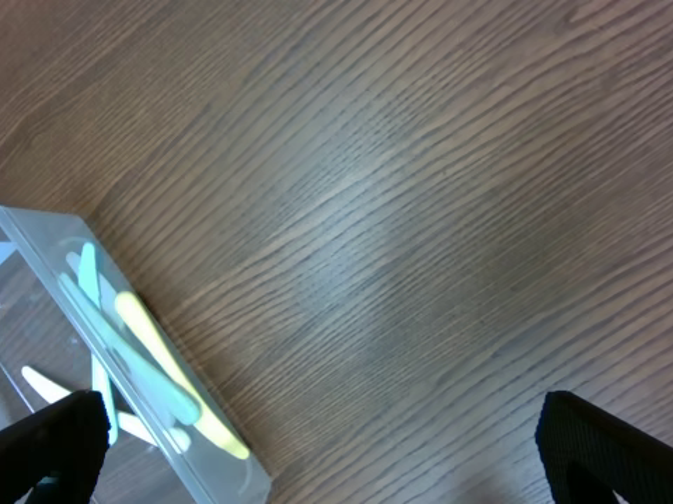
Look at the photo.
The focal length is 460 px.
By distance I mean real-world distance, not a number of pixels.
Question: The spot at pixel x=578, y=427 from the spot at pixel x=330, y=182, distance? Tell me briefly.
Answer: About 29.1 cm, straight-line.

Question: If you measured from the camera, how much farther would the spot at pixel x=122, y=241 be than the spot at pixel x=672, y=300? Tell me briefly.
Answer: Close to 6.5 cm.

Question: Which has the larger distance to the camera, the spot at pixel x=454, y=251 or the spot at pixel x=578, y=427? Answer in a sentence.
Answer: It would be the spot at pixel x=454, y=251.

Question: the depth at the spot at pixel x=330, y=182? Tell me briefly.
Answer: Close to 35.7 cm.

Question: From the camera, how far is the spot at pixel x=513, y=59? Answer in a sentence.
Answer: It's 32.9 cm away.

